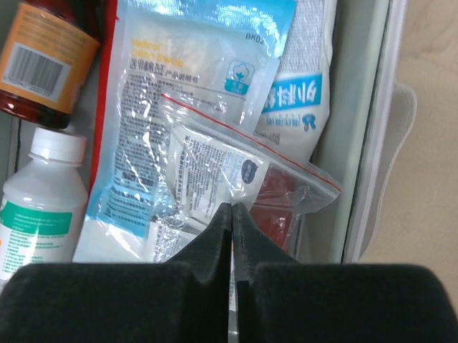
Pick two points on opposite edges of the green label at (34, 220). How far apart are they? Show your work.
Real size: about 1.4 cm
Edge pixels: (32, 234), (36, 210)
Apparent size = sqrt((36 - 32)^2 + (234 - 210)^2) = 24 px
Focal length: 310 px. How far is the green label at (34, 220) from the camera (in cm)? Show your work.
Distance from the camera = focal length * real size / apparent size = 310 * 1.4 / 24 = 18.1 cm
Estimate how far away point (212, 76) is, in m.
0.168
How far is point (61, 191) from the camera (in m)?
0.180
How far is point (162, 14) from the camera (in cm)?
16.6
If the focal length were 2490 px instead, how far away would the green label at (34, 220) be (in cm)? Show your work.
Distance from the camera = focal length * real size / apparent size = 2490 * 1.4 / 24 = 145.2 cm
